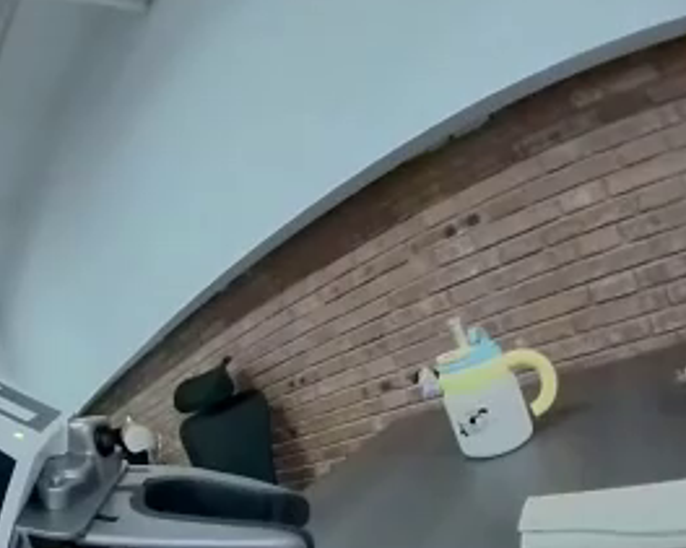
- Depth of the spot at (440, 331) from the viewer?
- 111.6 centimetres
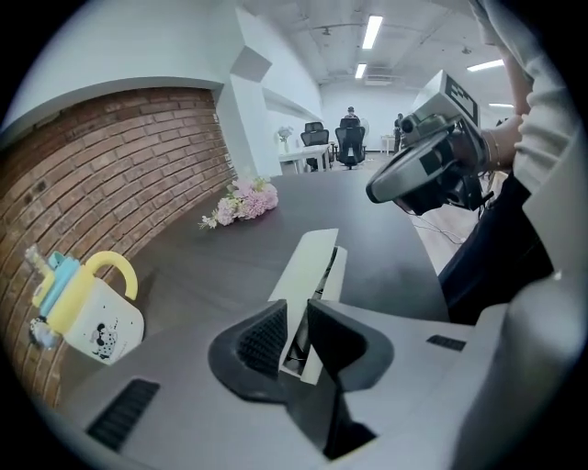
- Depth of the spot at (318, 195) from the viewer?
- 38.5 centimetres
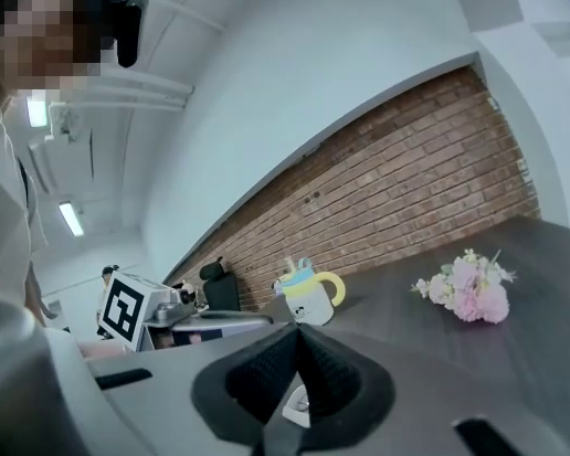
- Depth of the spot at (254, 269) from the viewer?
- 135.0 centimetres
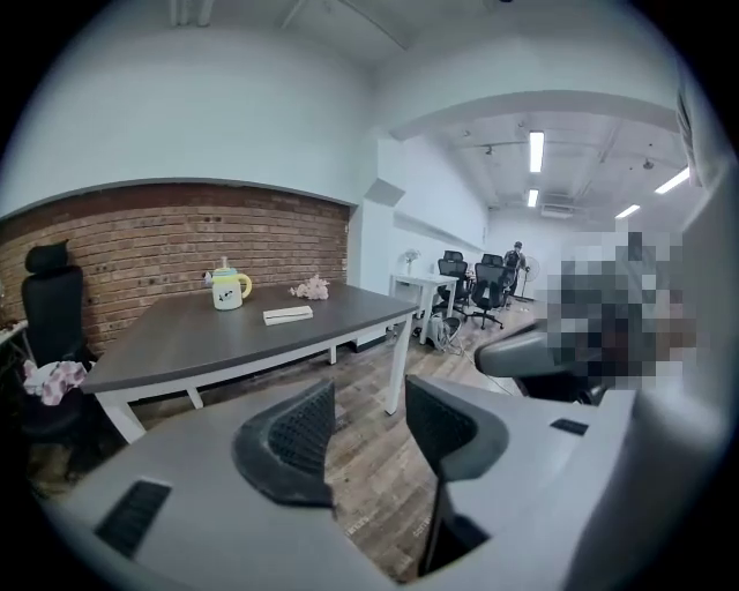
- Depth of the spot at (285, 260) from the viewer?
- 123.5 centimetres
